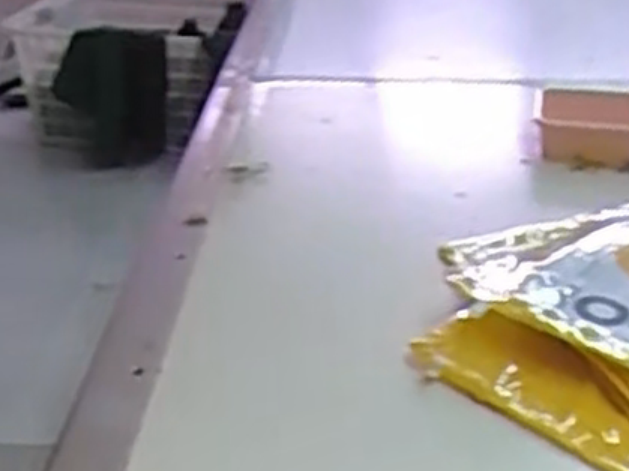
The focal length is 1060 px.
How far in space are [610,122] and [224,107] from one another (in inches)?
19.32

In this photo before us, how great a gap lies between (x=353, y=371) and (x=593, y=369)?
17.8 centimetres

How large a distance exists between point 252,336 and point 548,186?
0.37 metres

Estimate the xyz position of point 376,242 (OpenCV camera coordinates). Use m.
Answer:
(0.070, 0.008, 1.210)

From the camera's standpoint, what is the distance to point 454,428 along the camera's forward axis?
0.74 m

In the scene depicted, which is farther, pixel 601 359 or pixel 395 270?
pixel 395 270

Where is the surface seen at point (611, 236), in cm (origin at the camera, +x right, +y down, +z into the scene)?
(27.5, 0.1, 97.5)

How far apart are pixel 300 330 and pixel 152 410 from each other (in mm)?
507

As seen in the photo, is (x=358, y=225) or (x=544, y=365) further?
(x=358, y=225)

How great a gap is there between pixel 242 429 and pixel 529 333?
0.23 meters

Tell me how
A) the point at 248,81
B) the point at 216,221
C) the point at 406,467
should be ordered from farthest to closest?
1. the point at 248,81
2. the point at 216,221
3. the point at 406,467

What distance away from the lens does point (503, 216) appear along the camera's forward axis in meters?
1.18

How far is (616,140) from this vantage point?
3.931ft

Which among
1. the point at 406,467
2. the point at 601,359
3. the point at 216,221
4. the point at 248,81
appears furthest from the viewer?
the point at 248,81

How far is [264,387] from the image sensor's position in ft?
2.60

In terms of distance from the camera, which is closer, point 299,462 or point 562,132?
point 299,462

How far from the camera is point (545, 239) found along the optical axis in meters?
0.99

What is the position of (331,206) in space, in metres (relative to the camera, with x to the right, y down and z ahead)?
(0.018, -0.032, 1.171)

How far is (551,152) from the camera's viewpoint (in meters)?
1.20

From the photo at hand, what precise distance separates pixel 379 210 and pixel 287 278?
131 mm

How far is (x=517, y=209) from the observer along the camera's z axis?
1177 millimetres

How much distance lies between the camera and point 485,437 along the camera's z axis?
0.73 meters

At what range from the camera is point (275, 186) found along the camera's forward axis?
1.13 m
